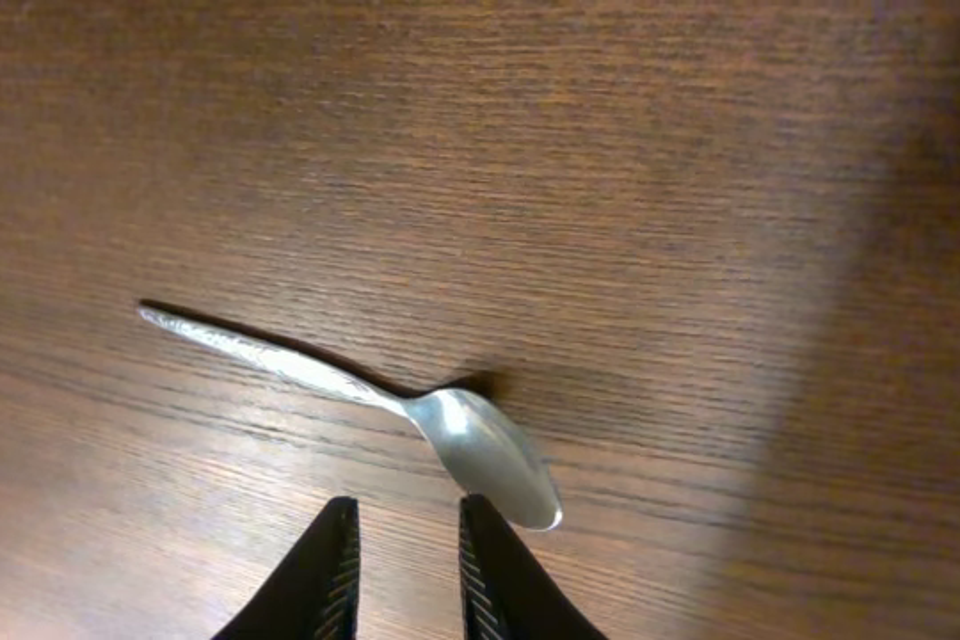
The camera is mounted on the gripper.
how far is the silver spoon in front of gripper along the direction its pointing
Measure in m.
~0.044 meters
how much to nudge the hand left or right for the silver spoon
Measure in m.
right by 0.017 meters
